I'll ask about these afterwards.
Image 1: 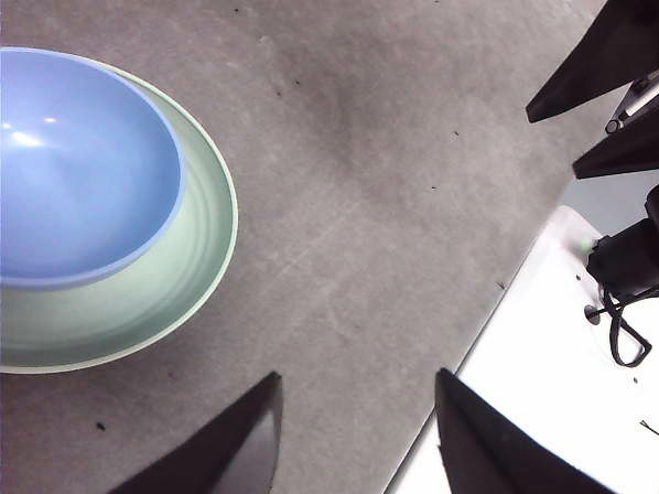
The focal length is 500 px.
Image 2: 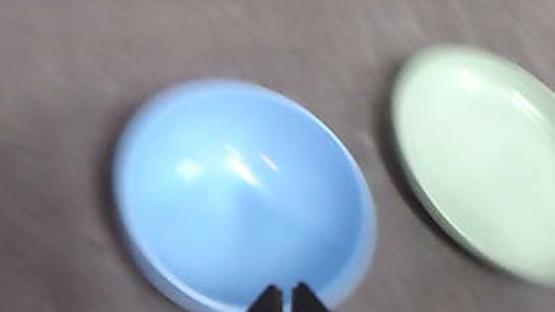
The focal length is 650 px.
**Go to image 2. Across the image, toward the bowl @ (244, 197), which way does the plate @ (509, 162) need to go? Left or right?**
Left.

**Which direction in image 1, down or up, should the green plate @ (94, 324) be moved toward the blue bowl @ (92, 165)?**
Up.

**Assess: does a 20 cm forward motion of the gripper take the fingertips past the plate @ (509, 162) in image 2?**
No.

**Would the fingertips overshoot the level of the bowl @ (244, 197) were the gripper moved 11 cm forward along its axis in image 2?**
No.

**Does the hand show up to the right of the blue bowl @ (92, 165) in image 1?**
Yes.

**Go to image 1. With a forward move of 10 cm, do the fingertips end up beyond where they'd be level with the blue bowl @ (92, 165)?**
No.

